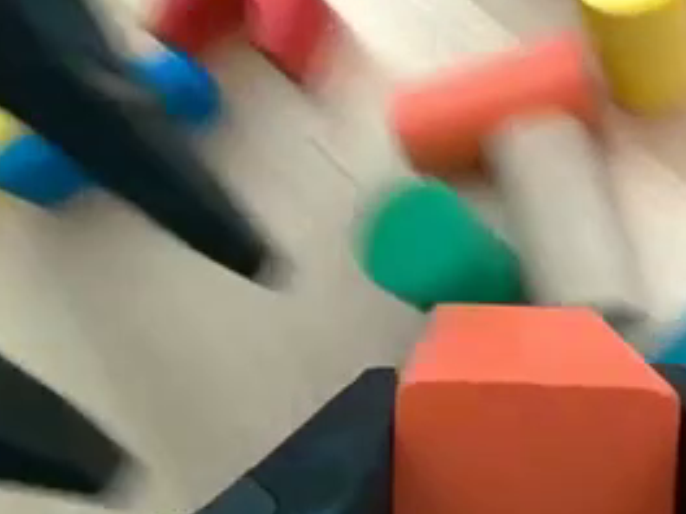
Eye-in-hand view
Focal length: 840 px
depth of point (287,367)
Report lengths in inches. Answer: 11.4 inches
depth of the red bar at (533,471)
Report lengths in inches. Answer: 3.4 inches
Calculate the distance from point (526,14) to the red bar at (533,471). Report lengths in inches. Answer: 9.0 inches
Estimate the camera's range to point (279,388). Report lengths in inches. Answer: 11.3 inches
which of point (445,460) and point (37,123) does the camera see from farther away Answer: point (37,123)
Depth order question: does point (609,440) come after point (526,14) going away from the camera? Answer: nope
Distance of point (113,411) from the lens? Report lengths in inches. Answer: 12.5 inches
